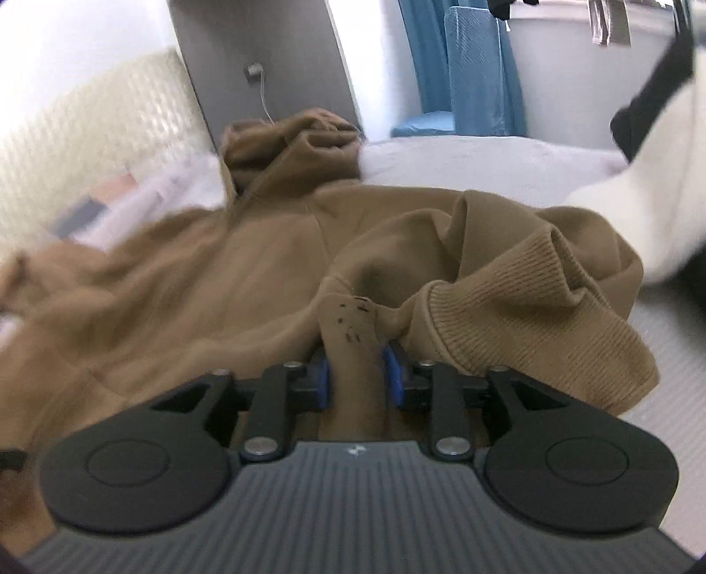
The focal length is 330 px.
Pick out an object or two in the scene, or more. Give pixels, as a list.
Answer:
- black-and-white garment (652, 175)
- padded headboard (88, 127)

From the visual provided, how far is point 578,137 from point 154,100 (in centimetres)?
221.3

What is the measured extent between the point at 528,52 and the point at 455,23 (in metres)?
0.88

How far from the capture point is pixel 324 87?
4.118ft

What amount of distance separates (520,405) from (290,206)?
406mm

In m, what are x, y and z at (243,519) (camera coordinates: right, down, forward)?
(-0.018, 0.037, 0.038)

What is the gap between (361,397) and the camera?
0.348ft

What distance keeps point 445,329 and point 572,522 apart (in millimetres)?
84

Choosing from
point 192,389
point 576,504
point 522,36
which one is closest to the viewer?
point 576,504

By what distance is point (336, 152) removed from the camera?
44.4 cm

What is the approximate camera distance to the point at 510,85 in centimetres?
145.0

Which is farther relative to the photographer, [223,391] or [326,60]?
[326,60]

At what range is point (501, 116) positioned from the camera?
125.3 cm

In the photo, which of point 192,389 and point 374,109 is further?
point 374,109

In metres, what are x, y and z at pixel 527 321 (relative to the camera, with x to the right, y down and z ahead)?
(0.062, 0.016, 0.111)

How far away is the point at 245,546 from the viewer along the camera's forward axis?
0.03m

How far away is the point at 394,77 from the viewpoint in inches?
59.36

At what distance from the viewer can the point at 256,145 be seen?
478 millimetres
